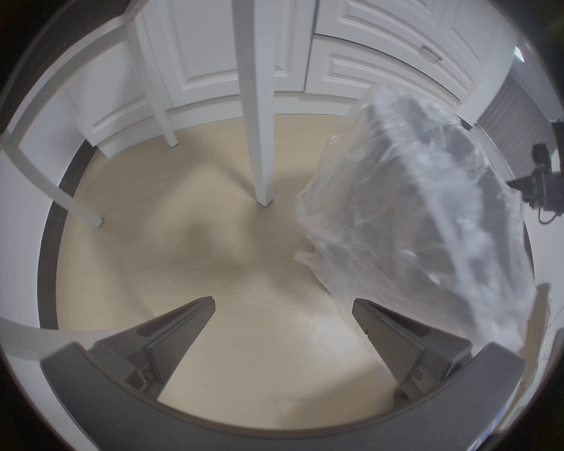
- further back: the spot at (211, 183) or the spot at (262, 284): The spot at (211, 183)
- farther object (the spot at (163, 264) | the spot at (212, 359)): The spot at (163, 264)
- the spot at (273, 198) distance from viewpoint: 12.1 inches
